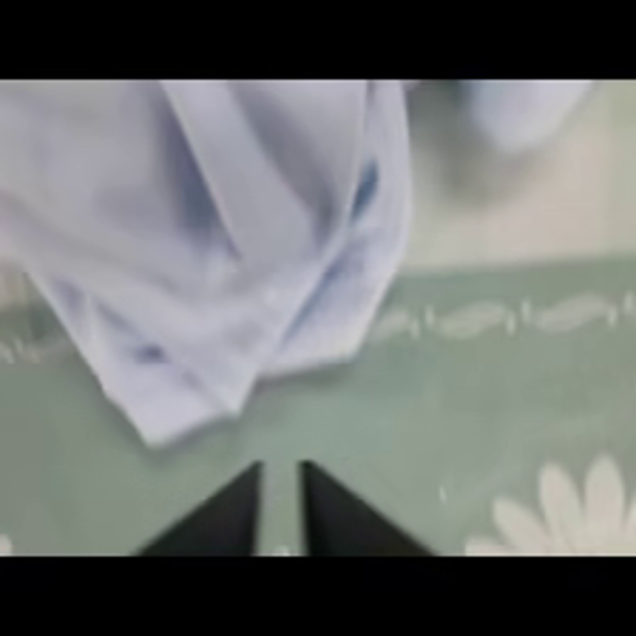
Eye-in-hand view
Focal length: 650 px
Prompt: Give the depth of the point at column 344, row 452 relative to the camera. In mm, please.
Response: 277

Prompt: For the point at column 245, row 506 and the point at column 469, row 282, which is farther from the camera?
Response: point at column 469, row 282

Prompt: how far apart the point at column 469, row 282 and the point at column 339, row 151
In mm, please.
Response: 71

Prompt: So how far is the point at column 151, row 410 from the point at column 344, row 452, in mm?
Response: 86

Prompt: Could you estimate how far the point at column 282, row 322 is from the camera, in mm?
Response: 268

